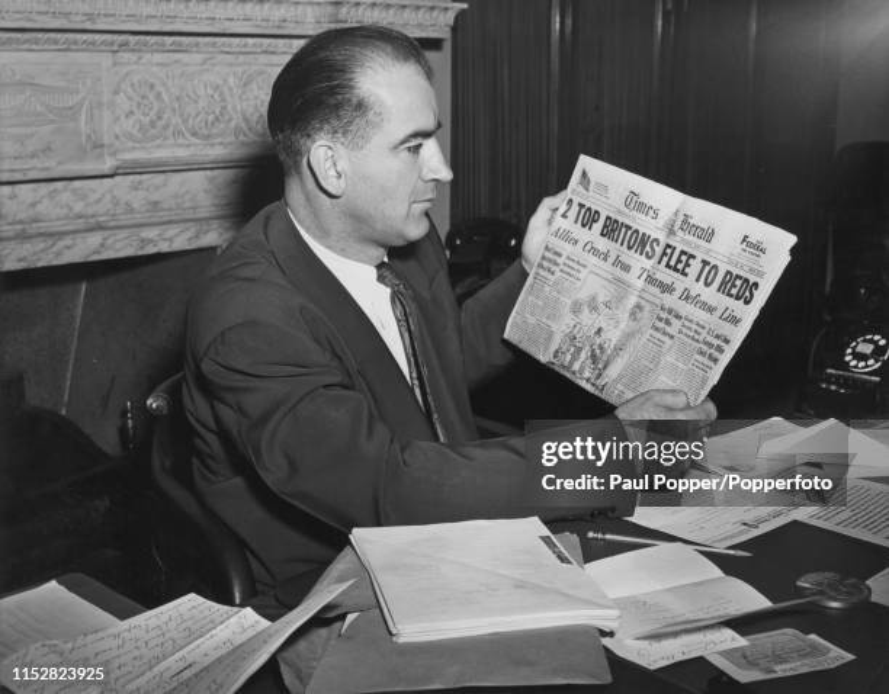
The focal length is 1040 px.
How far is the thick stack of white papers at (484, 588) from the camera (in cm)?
108.9
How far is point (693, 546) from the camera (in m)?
1.306
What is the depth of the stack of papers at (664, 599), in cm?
114.1
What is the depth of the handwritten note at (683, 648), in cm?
105.4
